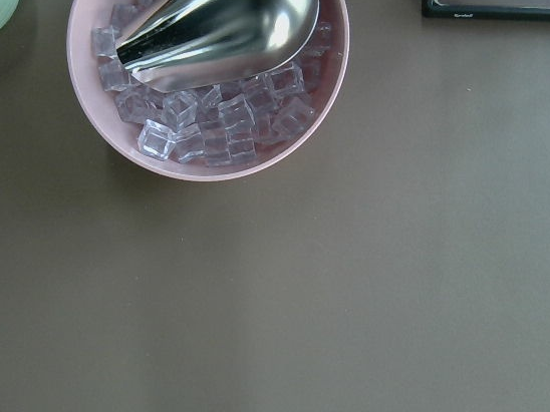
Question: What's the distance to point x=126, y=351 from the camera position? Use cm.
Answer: around 42.3 centimeters

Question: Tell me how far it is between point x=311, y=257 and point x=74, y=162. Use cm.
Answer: around 23.6 centimeters

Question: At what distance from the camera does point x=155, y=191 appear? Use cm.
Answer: around 42.5 centimeters

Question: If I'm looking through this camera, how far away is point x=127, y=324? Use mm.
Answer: around 423 millimeters

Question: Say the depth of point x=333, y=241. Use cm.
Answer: around 42.2 centimeters

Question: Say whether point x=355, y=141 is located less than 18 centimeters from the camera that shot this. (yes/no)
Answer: no

